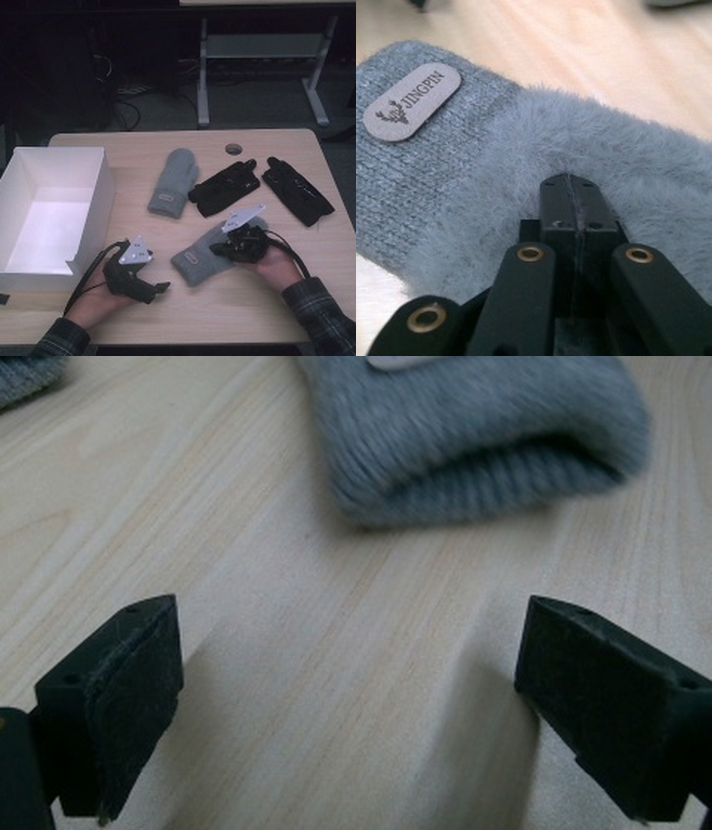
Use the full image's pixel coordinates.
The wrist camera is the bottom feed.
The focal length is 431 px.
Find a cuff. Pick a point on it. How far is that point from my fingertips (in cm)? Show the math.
Where the fingertips would meet: at (349, 621), depth ≈ 11.4 cm
Cuff: at (475, 445), depth ≈ 10.1 cm
Ahead = object depth - fingertip depth = 10.1 - 11.4 = -1.3 cm
Right of the fingertips ≈ 2.9 cm
Down from the fingertips ≈ -4.2 cm
Straight-line distance = √(ahead² + right² + down²) = √((-1.3)² + 2.9² + (-4.2)²) = 5.3 cm
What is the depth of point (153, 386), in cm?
15.6
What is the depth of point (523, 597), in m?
0.116
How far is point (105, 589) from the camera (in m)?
0.117
